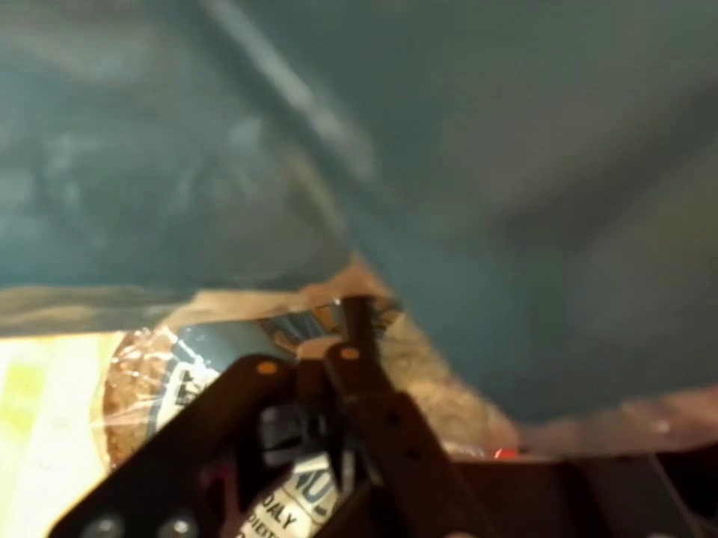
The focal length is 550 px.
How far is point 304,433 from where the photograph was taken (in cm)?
11.7

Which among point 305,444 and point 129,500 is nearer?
point 129,500

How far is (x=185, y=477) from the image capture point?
85mm

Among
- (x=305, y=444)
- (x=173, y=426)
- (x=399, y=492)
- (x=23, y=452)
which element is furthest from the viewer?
(x=23, y=452)

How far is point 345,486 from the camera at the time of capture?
4.18 inches

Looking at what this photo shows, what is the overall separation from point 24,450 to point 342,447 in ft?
1.13

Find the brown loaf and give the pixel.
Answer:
[132,397]

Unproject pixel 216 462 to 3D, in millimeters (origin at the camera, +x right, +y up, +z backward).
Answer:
(-25, -34, -94)

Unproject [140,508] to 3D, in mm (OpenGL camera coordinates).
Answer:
(-32, -35, -78)

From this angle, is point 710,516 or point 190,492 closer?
point 190,492

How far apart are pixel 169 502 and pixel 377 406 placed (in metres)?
0.04

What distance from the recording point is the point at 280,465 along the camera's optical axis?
118 millimetres

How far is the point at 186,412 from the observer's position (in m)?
0.10

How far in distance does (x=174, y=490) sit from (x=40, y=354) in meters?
0.31

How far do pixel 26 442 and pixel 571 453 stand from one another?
1.208ft

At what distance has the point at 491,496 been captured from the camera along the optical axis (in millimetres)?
88

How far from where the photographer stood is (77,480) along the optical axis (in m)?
0.34

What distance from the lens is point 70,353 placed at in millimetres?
329
